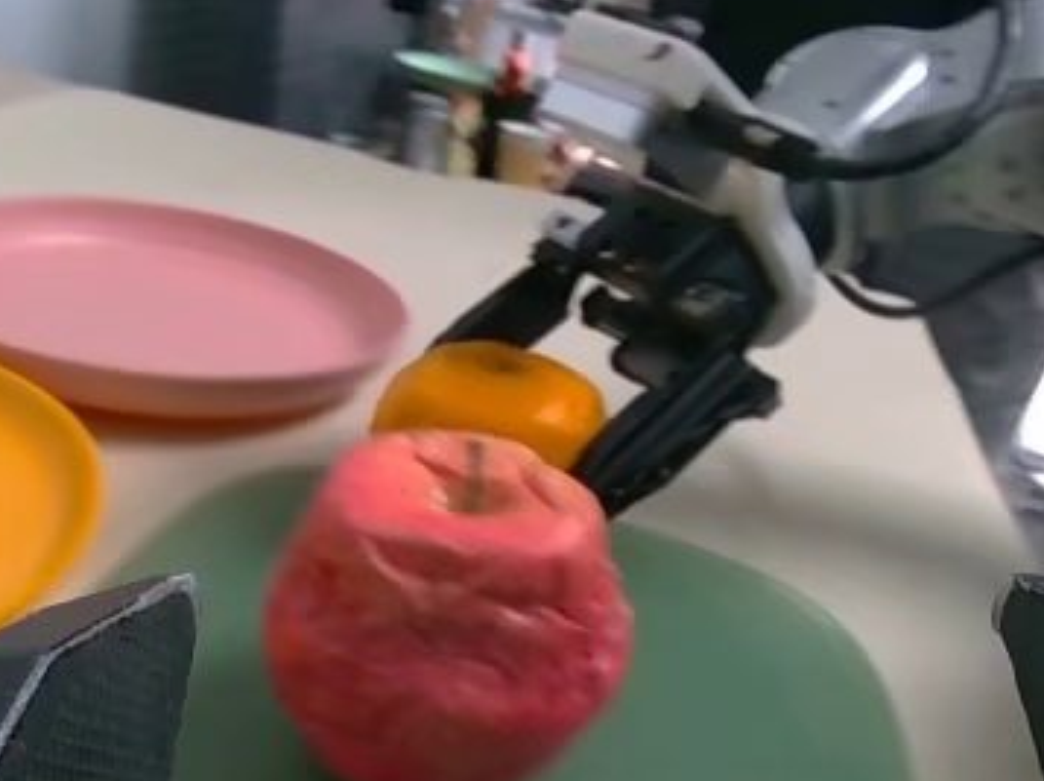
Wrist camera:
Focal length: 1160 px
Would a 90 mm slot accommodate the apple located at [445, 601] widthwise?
Yes.
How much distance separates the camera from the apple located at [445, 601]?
8.5 in or so.
